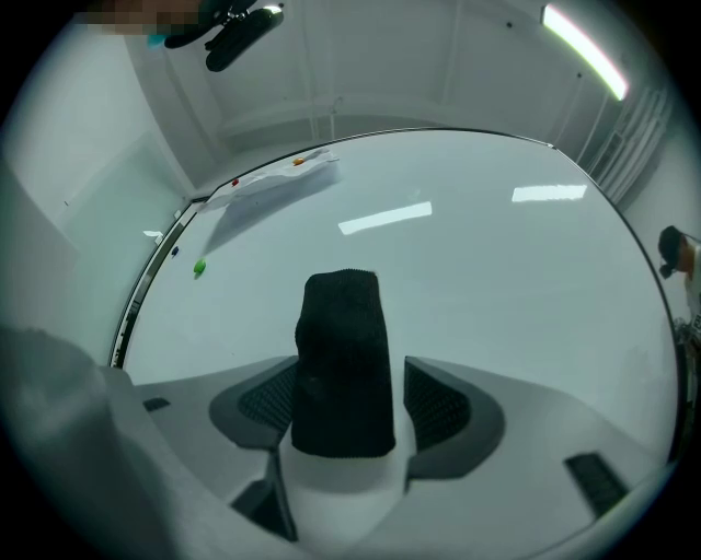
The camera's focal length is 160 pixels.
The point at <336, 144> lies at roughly 14.2 inches from the camera.
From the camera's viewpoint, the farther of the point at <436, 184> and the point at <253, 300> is the point at <436, 184>.
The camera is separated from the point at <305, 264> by 6.3 inches.
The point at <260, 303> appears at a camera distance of 5.8 inches.
